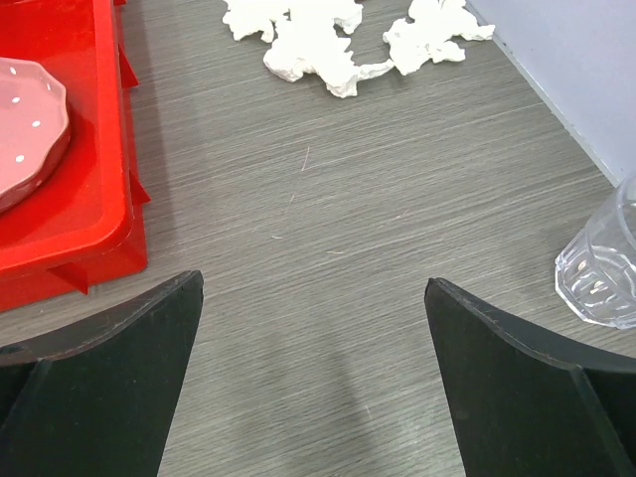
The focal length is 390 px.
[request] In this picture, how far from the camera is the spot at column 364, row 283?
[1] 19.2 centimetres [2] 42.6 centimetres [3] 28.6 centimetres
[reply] [3]
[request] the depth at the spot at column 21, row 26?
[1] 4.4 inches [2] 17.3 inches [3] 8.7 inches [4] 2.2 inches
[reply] [2]
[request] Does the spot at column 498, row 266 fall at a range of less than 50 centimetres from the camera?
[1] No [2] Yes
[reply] [2]
